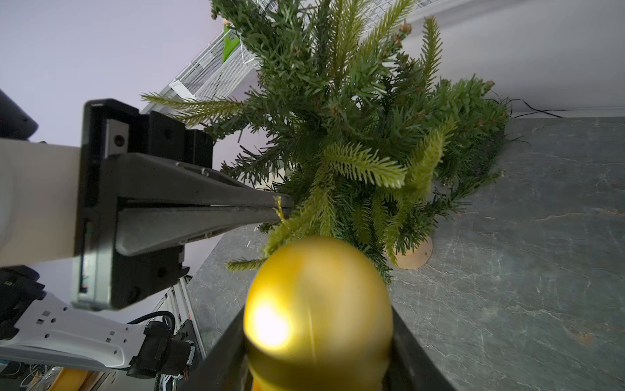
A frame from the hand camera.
[INFO] the point at <100, 38> depth: 56.0 cm.
[INFO] the point at <478, 353> camera distance: 27.6 cm.
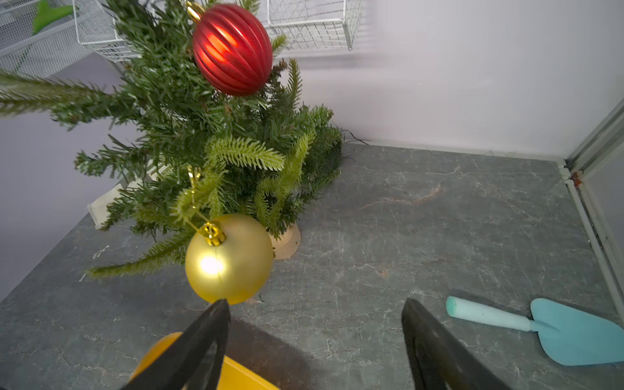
[INFO] the point at <414, 114> depth: 49.5 cm.
[INFO] the point at <290, 294> camera distance: 38.7 cm.
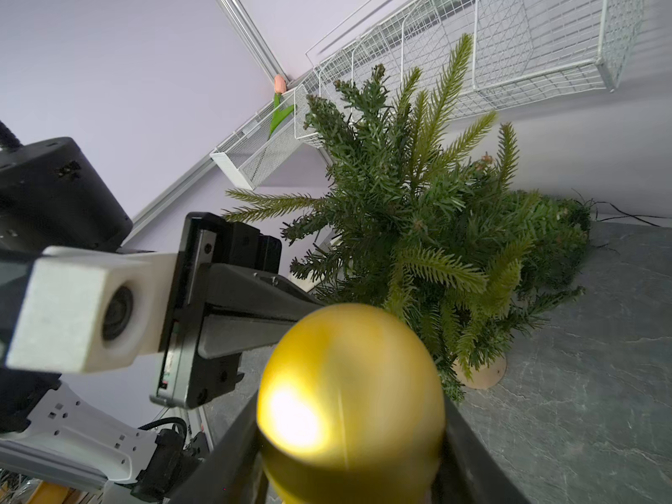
[INFO] the point at <477, 126> depth: 22.9 cm.
[INFO] the point at <479, 21> camera distance: 38.3 cm.
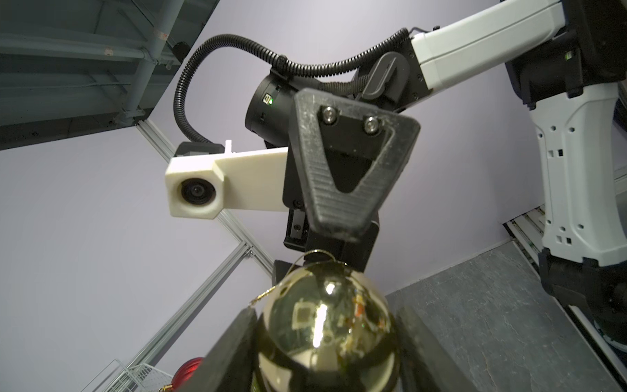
[INFO] the point at <473, 299> depth: 50.6 cm.
[INFO] the point at <195, 162> camera distance: 14.5 cm.
